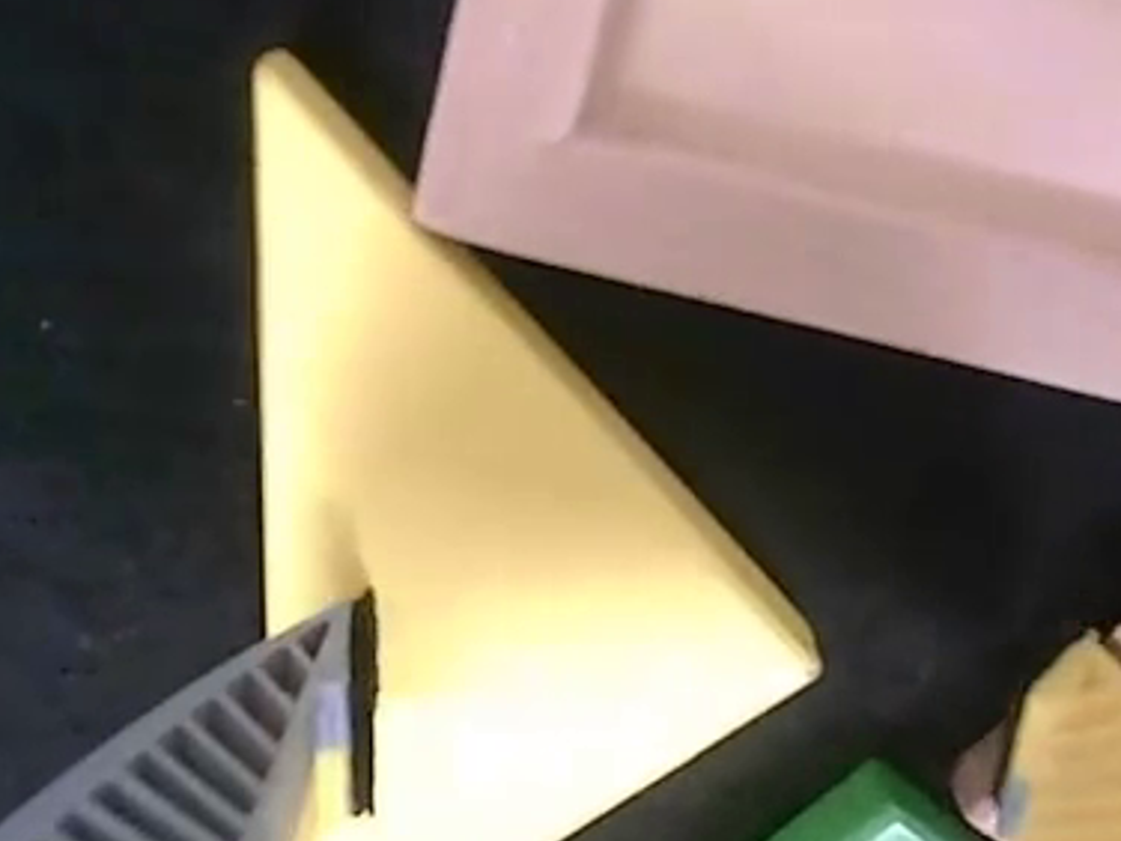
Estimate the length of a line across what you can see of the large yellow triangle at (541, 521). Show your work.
Physical span ~ 4.1 cm
Edge pixels: (265, 531), (712, 515)
Span in the image = sqrt((712 - 265)**2 + (531 - 515)**2) = 447 px
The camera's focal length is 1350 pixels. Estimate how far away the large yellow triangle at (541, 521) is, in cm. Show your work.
Depth = focal length * physical span / span in the image = 1350 * 4.1 / 447 = 12.4 cm
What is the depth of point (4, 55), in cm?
10.9
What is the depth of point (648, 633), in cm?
12.6
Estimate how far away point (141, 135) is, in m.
0.11
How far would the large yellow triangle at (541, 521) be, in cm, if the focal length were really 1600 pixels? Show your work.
Depth = focal length * physical span / span in the image = 1600 * 4.1 / 447 = 14.7 cm
